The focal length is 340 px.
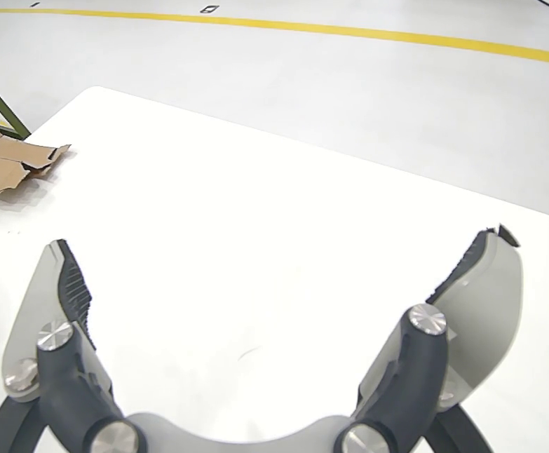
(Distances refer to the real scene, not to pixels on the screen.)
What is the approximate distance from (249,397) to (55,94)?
7.001 ft

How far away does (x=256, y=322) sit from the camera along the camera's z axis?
1.213 feet

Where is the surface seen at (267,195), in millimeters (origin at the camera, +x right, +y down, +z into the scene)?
(-13, -46, 470)

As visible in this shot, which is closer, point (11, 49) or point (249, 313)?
point (249, 313)

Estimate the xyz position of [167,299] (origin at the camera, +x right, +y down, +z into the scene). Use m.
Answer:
(-0.132, 0.087, 0.403)

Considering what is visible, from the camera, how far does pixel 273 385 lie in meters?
0.331

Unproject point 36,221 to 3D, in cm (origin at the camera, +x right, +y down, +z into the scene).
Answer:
(-38.8, -0.9, 51.5)

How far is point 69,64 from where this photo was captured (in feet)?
6.488

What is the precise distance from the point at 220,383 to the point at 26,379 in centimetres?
29.5

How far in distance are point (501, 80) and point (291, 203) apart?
4.573 feet

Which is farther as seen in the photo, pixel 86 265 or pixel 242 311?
pixel 86 265

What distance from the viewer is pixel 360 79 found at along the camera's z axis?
4.791 feet

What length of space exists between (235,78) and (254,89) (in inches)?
5.71

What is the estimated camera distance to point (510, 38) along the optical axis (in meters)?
1.433

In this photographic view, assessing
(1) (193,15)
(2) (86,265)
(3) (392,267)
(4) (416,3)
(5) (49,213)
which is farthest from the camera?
(1) (193,15)

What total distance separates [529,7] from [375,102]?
0.986m

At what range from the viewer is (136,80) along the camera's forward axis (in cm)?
174.4

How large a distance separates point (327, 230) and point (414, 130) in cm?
102.1

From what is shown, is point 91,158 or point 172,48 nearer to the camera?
point 91,158

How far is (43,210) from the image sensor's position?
0.527 meters

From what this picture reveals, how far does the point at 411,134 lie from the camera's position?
1.249 m

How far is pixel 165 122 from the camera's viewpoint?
606 millimetres

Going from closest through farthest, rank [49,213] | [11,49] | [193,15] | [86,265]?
[86,265]
[49,213]
[193,15]
[11,49]
